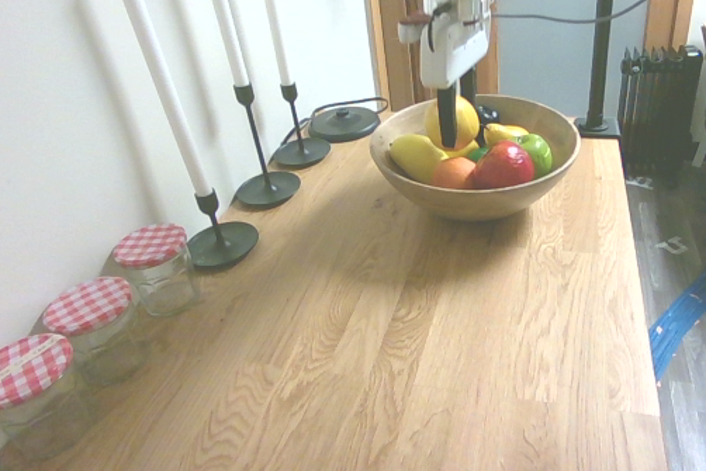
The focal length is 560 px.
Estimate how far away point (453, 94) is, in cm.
73.9
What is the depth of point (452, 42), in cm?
68.8
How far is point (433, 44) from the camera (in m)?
0.670
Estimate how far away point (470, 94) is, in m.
0.824
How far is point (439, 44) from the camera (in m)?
0.672
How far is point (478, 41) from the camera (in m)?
0.795
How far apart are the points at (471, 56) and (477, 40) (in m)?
0.033
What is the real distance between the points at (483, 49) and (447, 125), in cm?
13.6
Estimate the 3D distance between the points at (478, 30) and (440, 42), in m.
0.146
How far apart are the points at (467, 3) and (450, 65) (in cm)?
8.2
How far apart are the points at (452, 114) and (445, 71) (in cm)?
9.1
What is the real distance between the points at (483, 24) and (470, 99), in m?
0.110
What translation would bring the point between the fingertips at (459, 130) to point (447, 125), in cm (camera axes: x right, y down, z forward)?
-1.8, -0.3, -4.7
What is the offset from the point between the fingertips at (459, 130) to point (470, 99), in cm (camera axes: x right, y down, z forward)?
1.7, -4.7, 0.9
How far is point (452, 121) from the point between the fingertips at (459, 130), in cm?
5.5
